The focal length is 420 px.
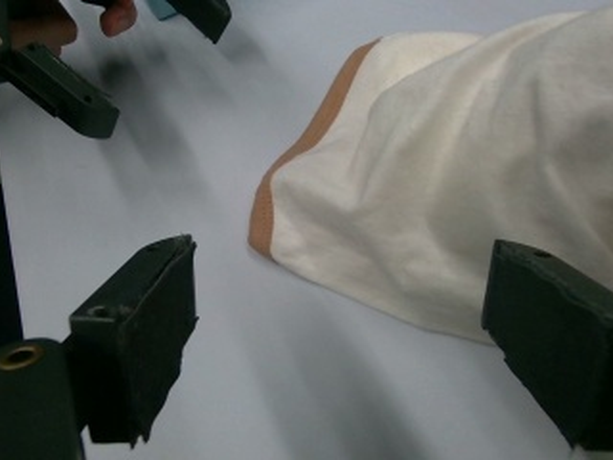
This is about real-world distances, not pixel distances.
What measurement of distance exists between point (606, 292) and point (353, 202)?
3.35 inches

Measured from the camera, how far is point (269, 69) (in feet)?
0.841

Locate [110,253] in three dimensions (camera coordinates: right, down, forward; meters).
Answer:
(-0.094, 0.011, 0.197)

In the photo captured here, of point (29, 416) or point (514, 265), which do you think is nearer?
point (29, 416)

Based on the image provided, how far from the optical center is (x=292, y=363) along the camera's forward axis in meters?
0.158

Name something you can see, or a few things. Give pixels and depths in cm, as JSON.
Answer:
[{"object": "cloth", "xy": [485, 173], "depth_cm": 12.5}]

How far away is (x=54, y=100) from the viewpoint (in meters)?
0.163

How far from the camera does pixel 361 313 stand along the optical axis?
0.165m

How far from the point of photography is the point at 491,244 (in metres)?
0.132

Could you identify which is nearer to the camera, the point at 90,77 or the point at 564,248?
the point at 564,248

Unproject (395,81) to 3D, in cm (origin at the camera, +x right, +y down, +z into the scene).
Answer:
(4.7, -7.9, 22.1)

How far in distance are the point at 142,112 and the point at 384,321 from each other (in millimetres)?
192

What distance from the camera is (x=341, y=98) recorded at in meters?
0.227

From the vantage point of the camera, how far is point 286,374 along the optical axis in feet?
0.510

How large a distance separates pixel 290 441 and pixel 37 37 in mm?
235

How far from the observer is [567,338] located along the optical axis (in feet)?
0.236

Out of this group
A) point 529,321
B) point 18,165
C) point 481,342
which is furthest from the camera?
point 18,165

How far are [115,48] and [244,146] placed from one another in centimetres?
15.2
